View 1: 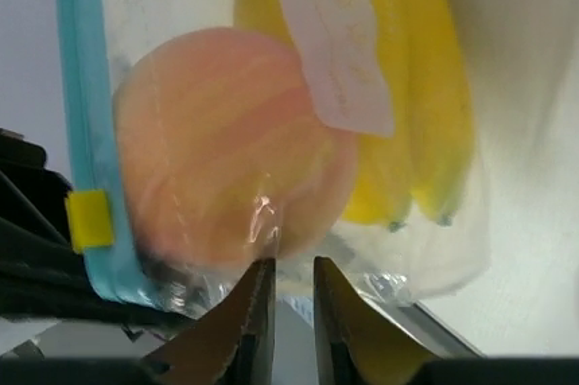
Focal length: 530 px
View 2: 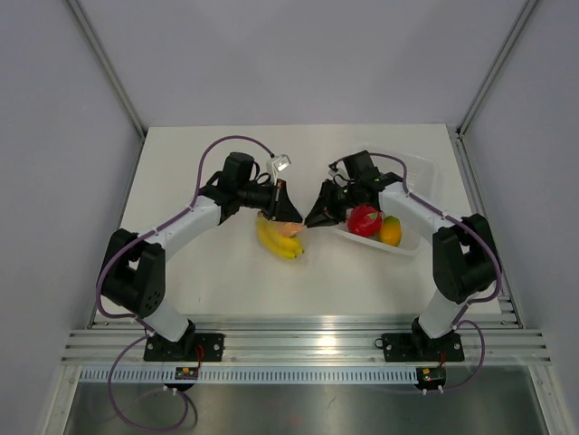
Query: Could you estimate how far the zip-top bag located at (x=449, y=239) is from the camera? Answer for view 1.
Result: around 292 millimeters
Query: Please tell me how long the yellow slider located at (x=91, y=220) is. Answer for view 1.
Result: around 13 millimeters
